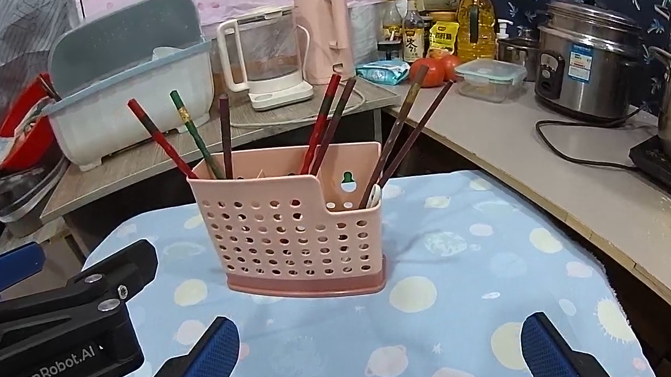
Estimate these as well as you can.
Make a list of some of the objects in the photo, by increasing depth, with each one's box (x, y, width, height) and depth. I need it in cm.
- chopstick: [298, 74, 43, 101]; 32.1 cm
- pink plastic basket: [188, 143, 197, 154]; 32.3 cm
- silver rice cooker: [535, 1, 107, 122]; 57.8 cm
- white glass blender: [216, 6, 98, 105]; 69.6 cm
- clear plastic container: [455, 59, 71, 44]; 71.6 cm
- red tomato: [409, 58, 36, 30]; 83.5 cm

